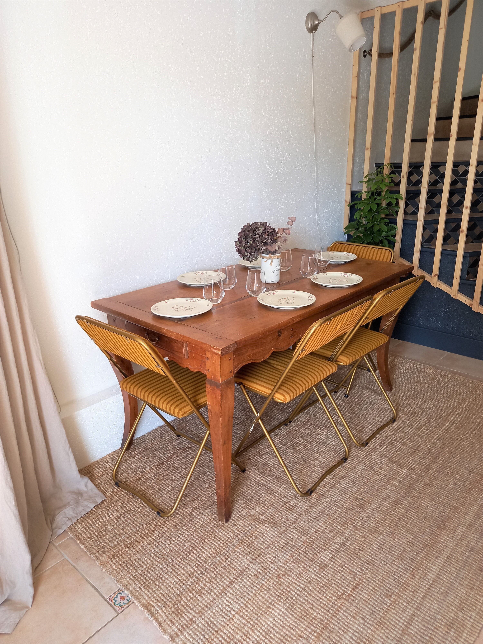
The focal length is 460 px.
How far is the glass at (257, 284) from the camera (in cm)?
207.3
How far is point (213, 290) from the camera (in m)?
1.942
